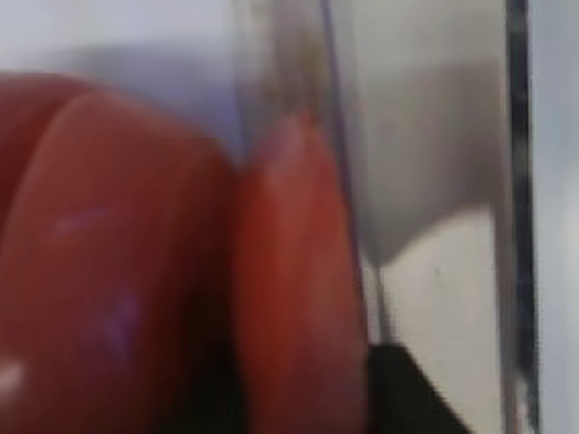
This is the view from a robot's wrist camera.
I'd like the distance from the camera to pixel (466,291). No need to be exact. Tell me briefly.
The depth of pixel (466,291) is 15 centimetres.
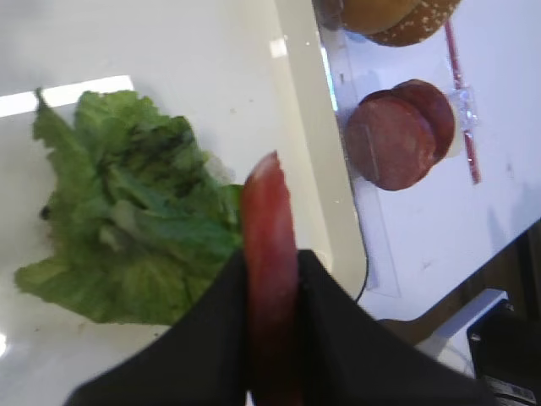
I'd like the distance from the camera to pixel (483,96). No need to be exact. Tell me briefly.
The depth of pixel (483,96) is 42 centimetres.
